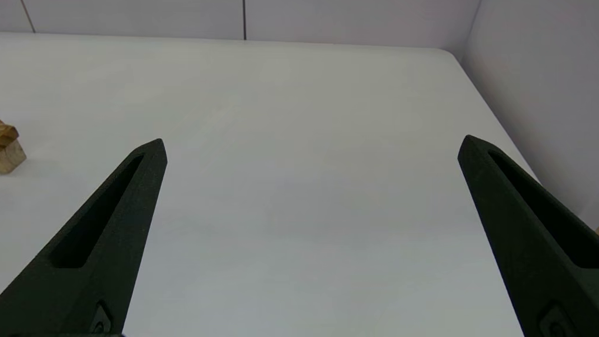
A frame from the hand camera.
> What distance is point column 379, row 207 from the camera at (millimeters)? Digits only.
355
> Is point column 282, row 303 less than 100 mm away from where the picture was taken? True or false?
False.
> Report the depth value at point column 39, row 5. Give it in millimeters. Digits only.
606
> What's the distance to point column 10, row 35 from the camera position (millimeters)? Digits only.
638
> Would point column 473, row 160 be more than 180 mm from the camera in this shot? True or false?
False.
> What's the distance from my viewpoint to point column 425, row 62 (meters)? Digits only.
0.619
